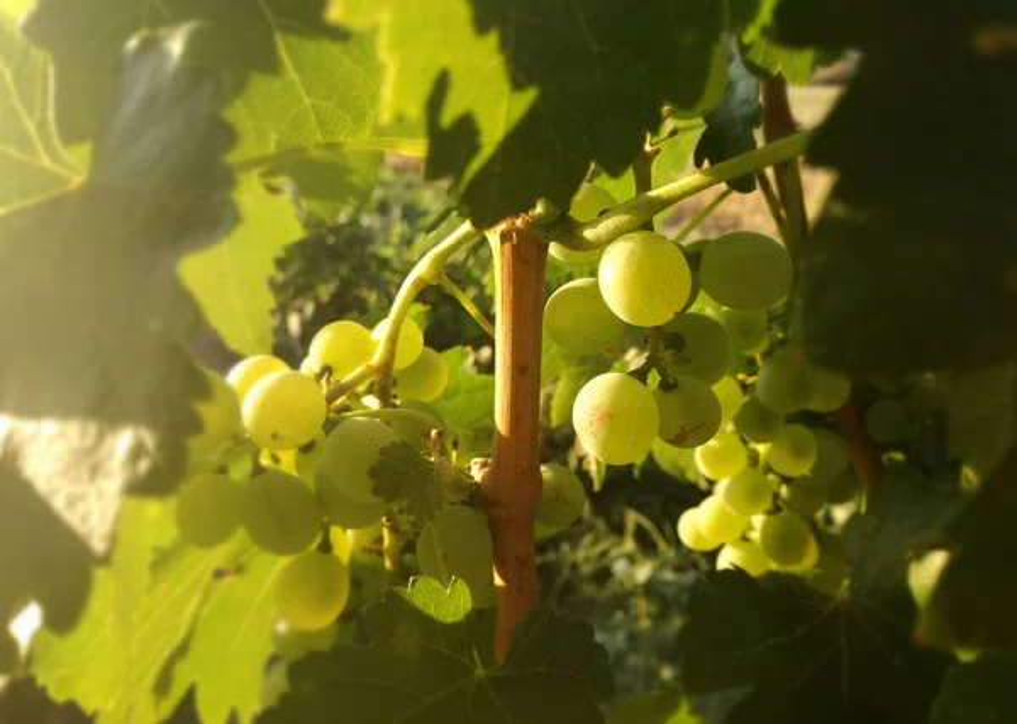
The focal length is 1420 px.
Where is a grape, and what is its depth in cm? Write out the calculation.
Position in the image: (460, 551)
Edge pixels: (438, 514), (490, 606)
Apparent span = sqrt((490 - 438)^2 + (606 - 514)^2) = 106 px
Real span: about 1.8 cm
Depth = focal length * real span / apparent span = 1420 * 1.8 / 106 = 24.1 cm
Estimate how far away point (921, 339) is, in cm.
16.1
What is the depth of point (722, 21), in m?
0.209
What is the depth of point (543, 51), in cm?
19.9
